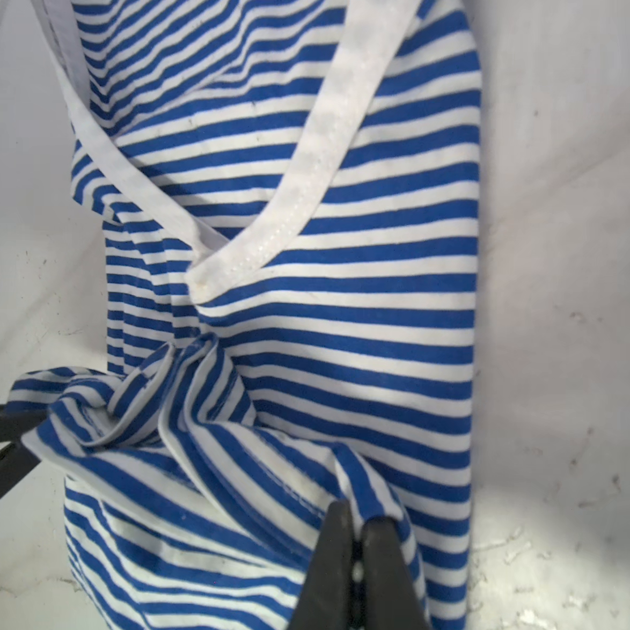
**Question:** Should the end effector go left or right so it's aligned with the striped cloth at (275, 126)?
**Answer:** left

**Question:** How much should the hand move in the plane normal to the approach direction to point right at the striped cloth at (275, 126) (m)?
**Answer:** 0.028 left / 0.087 up

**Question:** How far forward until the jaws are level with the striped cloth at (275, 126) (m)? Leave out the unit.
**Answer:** 0.077

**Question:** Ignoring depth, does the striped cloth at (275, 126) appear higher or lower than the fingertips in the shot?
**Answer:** higher

